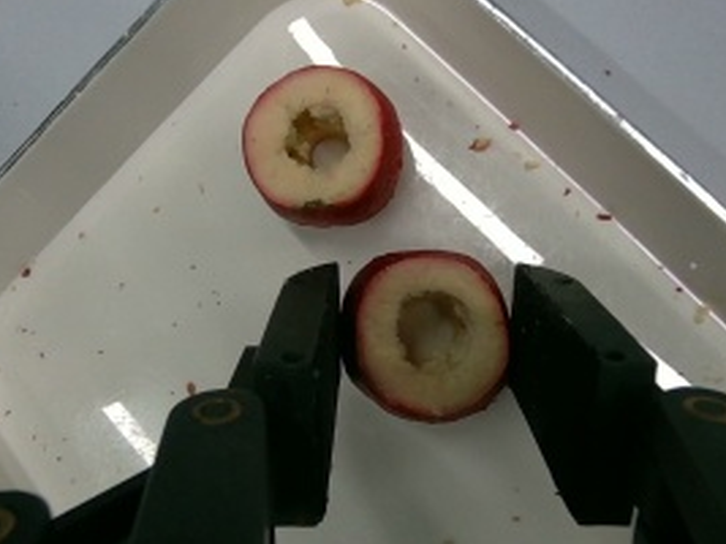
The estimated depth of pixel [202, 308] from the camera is one hundred twenty-eight millimetres.
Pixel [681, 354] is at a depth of one hundred six millimetres.
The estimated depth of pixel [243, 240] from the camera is one hundred twenty-seven millimetres.
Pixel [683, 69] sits one hundred twelve millimetres from the camera.
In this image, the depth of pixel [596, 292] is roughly one hundred ten millimetres.
